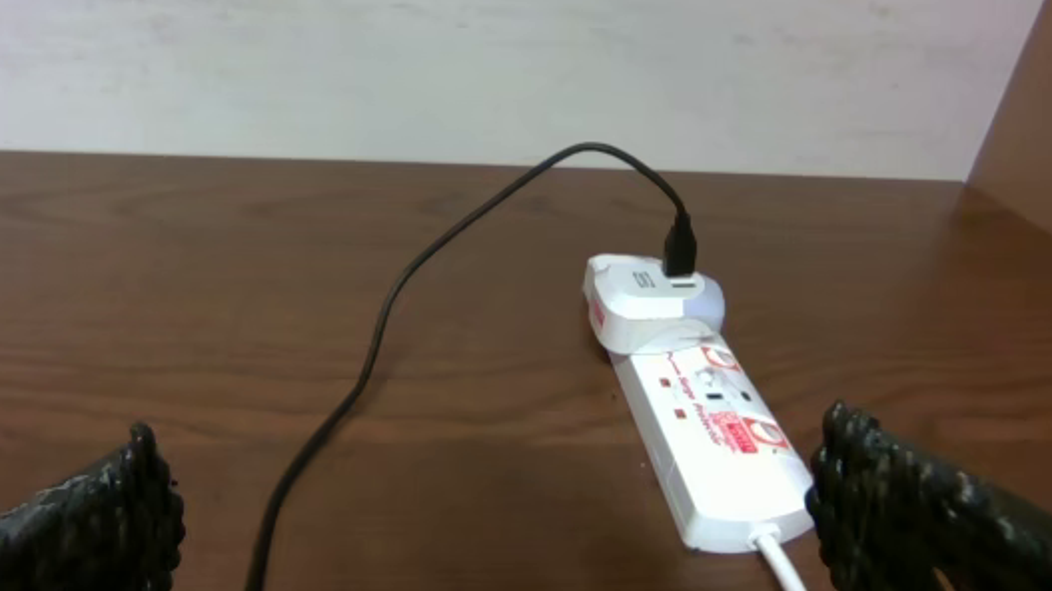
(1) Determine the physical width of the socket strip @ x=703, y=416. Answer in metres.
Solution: ~0.062 metres.
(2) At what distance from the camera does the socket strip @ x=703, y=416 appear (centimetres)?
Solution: ~30.4 centimetres.
